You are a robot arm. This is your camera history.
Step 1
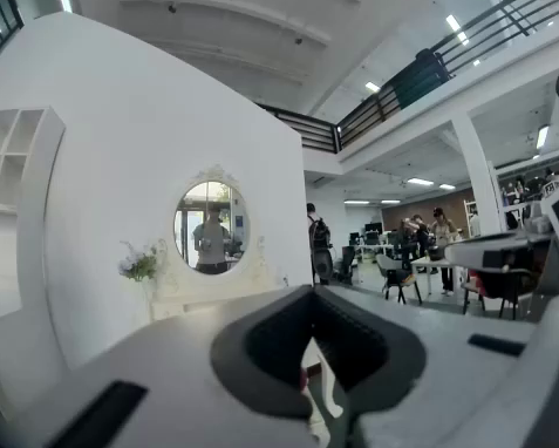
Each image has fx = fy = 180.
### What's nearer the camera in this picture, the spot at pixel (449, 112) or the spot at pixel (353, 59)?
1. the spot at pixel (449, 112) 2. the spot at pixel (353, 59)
1. the spot at pixel (449, 112)

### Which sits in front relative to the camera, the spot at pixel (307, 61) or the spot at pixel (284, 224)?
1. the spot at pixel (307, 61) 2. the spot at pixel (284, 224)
2. the spot at pixel (284, 224)

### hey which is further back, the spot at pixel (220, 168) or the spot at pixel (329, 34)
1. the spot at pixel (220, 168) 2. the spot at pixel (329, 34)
2. the spot at pixel (329, 34)

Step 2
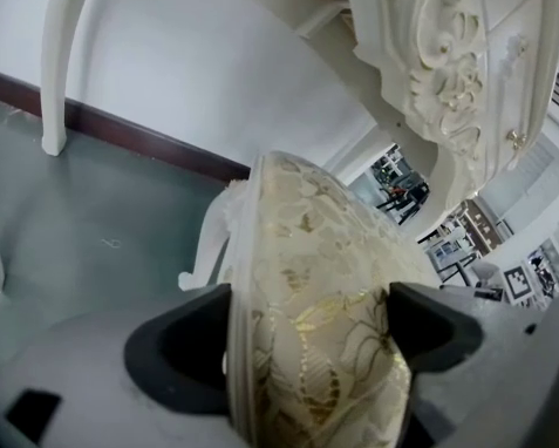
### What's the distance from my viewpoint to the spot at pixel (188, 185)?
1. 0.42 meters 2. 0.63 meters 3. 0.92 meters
2. 0.63 meters

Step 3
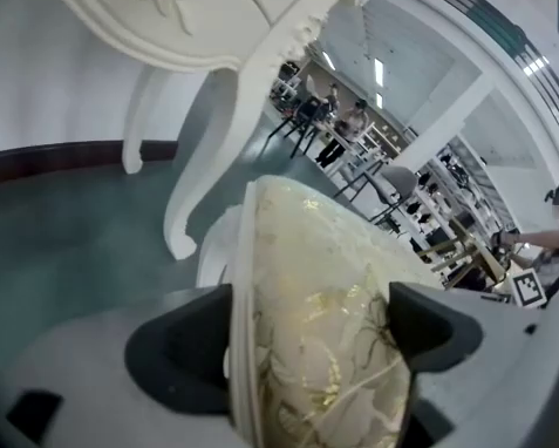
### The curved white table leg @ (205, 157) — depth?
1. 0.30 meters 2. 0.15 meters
1. 0.30 meters

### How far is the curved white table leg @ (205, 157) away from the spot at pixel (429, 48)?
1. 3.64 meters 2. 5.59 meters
1. 3.64 meters

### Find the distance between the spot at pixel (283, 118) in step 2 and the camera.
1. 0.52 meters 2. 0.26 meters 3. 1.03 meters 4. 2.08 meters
1. 0.52 meters

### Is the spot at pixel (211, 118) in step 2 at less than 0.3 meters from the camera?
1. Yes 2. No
2. No

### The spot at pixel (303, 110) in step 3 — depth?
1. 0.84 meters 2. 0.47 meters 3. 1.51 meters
3. 1.51 meters

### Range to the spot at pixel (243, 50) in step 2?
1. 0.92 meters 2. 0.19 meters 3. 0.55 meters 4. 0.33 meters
4. 0.33 meters

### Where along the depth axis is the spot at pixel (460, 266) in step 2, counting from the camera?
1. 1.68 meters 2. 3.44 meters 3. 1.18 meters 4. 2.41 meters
3. 1.18 meters

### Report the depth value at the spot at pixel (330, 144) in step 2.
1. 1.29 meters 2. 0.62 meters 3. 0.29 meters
2. 0.62 meters

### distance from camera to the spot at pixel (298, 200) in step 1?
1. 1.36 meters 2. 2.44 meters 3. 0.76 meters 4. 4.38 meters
1. 1.36 meters

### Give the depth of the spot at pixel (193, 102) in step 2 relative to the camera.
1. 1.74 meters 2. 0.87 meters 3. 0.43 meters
3. 0.43 meters

